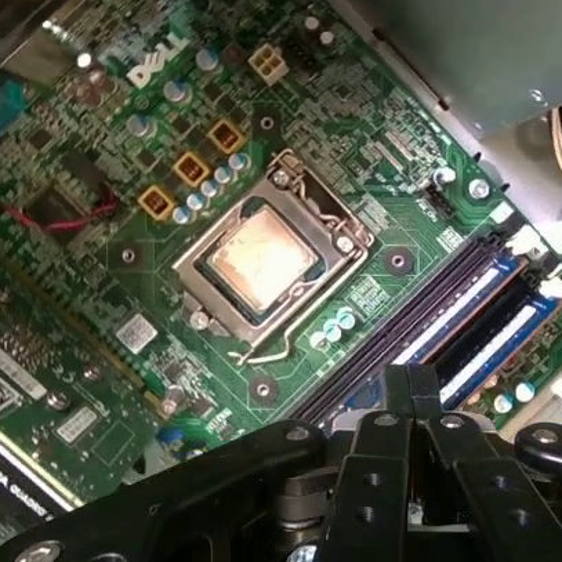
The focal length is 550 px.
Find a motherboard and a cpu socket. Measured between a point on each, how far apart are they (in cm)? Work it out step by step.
Motherboard: at (220, 196), depth ≈ 21.1 cm
Cpu socket: at (285, 245), depth ≈ 21.2 cm
Difference across the image ≈ 3.1 cm
Depth difference = 21.2 − 21.1 = 0.1 cm
Straight-line distance = √(difference across the image² + depth difference²) = √(3.1² + 0.1²) = 3.1 cm
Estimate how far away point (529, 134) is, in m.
0.231
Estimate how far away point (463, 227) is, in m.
0.222
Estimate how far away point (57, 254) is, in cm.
21.3
